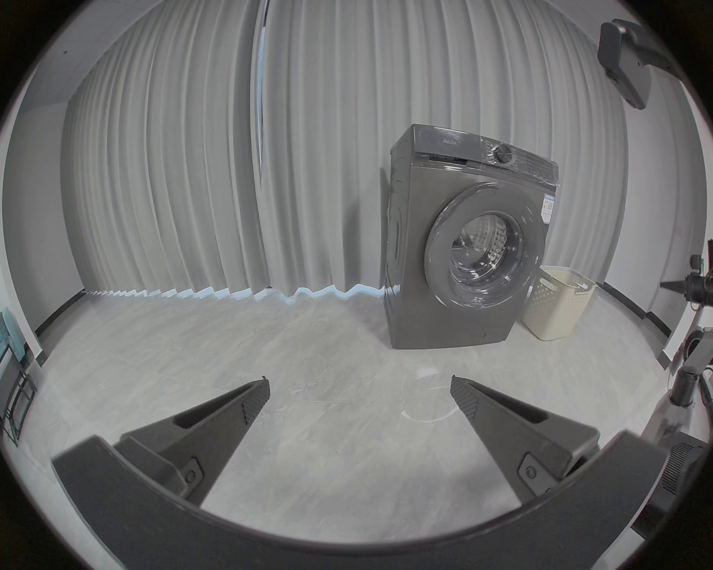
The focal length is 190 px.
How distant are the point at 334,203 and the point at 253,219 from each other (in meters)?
0.521

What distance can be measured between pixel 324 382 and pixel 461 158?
0.888 meters

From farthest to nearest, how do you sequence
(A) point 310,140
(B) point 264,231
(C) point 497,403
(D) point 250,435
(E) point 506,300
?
(B) point 264,231
(A) point 310,140
(E) point 506,300
(D) point 250,435
(C) point 497,403

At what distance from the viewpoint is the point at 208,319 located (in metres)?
1.010

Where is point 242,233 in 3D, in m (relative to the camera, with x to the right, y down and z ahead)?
(-0.684, -0.307, 1.040)

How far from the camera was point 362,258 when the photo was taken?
47.49 inches

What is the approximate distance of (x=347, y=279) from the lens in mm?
1224

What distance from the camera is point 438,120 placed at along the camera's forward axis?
80.2cm

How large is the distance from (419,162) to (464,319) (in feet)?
2.032

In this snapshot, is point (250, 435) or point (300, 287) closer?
point (250, 435)

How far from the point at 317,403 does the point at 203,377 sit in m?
0.529

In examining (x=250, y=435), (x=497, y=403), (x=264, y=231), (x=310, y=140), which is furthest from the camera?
(x=264, y=231)

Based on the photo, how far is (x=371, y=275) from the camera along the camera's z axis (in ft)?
4.074

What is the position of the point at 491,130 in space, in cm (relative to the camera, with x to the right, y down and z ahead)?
(79.2, -90.3, 78.4)

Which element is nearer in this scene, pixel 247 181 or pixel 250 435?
pixel 250 435

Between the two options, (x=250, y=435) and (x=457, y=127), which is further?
(x=457, y=127)

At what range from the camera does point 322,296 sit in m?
1.252

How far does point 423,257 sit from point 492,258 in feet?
1.149

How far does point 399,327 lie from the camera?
0.752 metres

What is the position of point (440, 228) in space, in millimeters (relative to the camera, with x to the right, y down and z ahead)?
(263, -173, 552)

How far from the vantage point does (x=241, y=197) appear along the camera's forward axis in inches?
37.62

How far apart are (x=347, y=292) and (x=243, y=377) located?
0.805 meters

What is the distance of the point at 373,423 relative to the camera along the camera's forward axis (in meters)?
0.544
